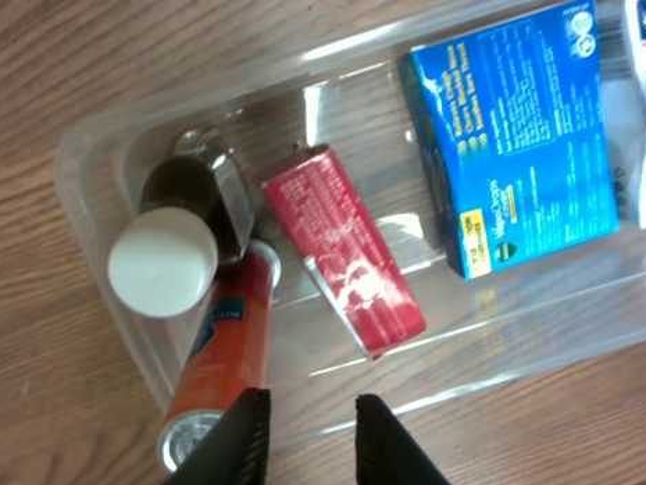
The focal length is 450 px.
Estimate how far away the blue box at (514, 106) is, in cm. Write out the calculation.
Physical span ≈ 11.0 cm
Endpoints: (494, 27), (551, 252)
Apparent span = √((551 - 494)² + (252 - 27)²) = 232 px
Distance from the camera = focal length · physical span / apparent span = 450 · 11.0 / 232 = 21.3 cm
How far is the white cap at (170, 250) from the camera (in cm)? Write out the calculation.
Physical span ≈ 3.3 cm
Endpoints: (132, 309), (195, 214)
Apparent span = √((195 - 132)² + (309 - 214)²) = 114 px
Distance from the camera = focal length · physical span / apparent span = 450 · 3.3 / 114 = 13.0 cm
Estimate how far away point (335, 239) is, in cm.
16.6
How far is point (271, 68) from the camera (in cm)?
22.2
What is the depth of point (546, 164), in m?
0.208
